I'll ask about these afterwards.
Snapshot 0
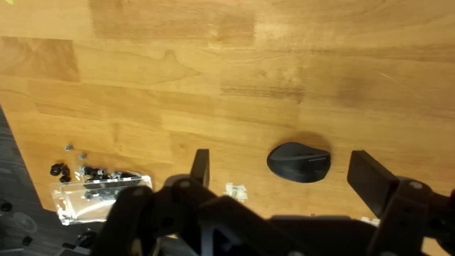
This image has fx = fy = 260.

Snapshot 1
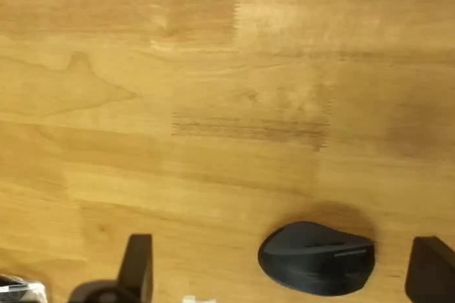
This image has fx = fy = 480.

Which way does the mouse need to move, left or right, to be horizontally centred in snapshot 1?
Left

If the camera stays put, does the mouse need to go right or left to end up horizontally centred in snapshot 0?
Left

